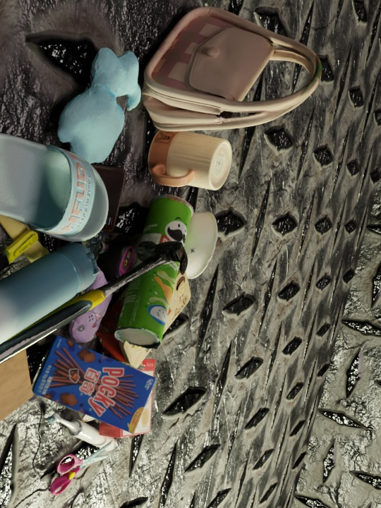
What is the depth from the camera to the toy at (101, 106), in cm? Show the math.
Opposite edges: (132, 52), (74, 154)
True size across the view ≈ 14.8 cm
Size in the image = √((132 − 74)² + (154 − 52)²) = 117 px
Focal length ≈ 650 px
Distance from the camera = focal length × true size ÷ size in the image = 650 × 14.8 ÷ 117 = 82.2 cm
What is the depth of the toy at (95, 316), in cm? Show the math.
Opposite edges: (107, 280), (74, 341)
True size across the view ≈ 10.0 cm
Size in the image = √((107 − 74)² + (341 − 280)²) = 69 px
Distance from the camera = focal length × true size ÷ size in the image = 650 × 10.0 ÷ 69 = 94.2 cm
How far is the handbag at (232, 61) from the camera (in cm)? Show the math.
Opposite edges: (144, 69), (321, 68)
True size across the view ≈ 24.9 cm
Size in the image = √((321 − 144)² + (69 − 68)²) = 177 px
Distance from the camera = focal length × true size ÷ size in the image = 650 × 24.9 ÷ 177 = 91.4 cm
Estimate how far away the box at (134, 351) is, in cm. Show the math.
Opposite edges: (181, 274), (117, 359)
True size across the view ≈ 17.1 cm
Size in the image = √((181 − 117)² + (359 − 274)²) = 106 px
Distance from the camera = focal length × true size ÷ size in the image = 650 × 17.1 ÷ 106 = 104.9 cm
